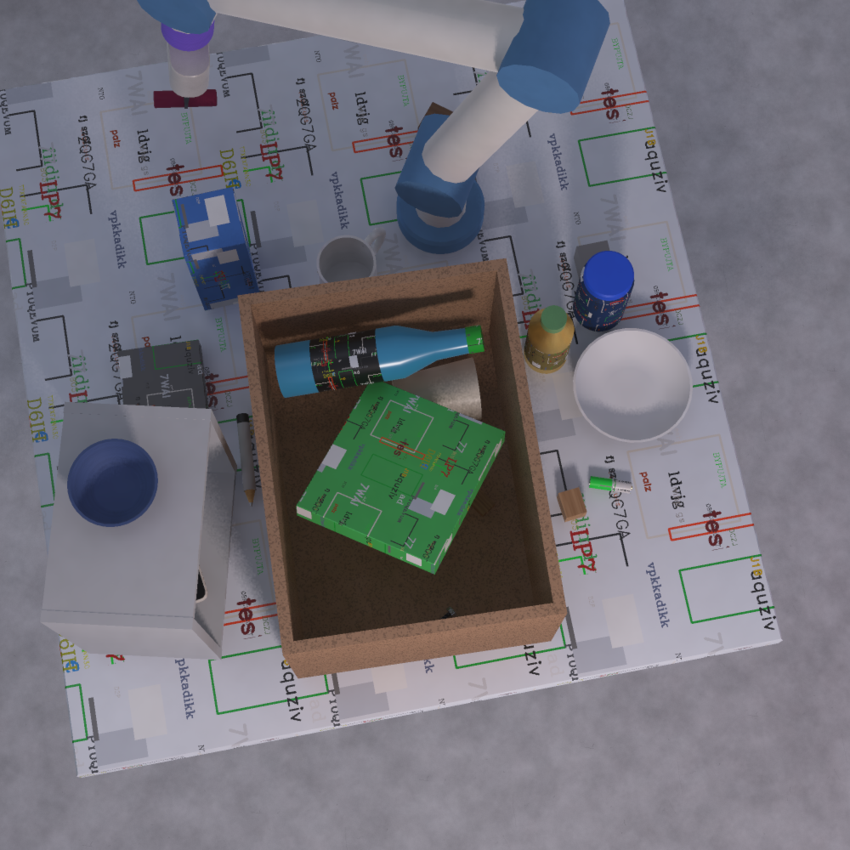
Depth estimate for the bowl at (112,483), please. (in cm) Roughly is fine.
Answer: 171 cm.
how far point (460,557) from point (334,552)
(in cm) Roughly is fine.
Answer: 15 cm.
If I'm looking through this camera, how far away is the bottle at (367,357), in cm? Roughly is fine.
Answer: 181 cm.
